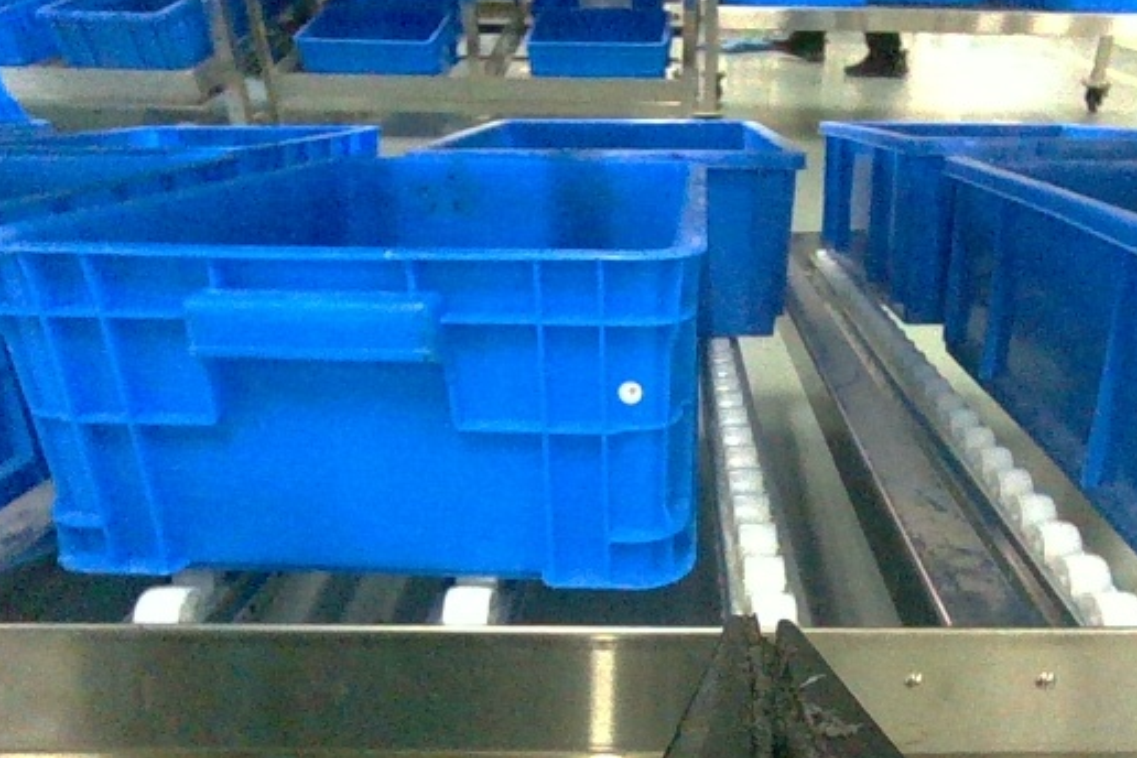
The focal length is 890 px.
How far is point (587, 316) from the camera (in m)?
0.364
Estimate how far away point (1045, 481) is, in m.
0.622
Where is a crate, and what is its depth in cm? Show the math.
Location: (373, 360)
Edge pixels: (13, 354), (695, 375)
Apparent size = √((695 - 13)² + (375 - 354)²) = 682 px
Real size ≈ 30.2 cm
Depth = focal length · real size / apparent size = 890 · 30.2 / 682 = 39.4 cm
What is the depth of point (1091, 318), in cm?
52.9
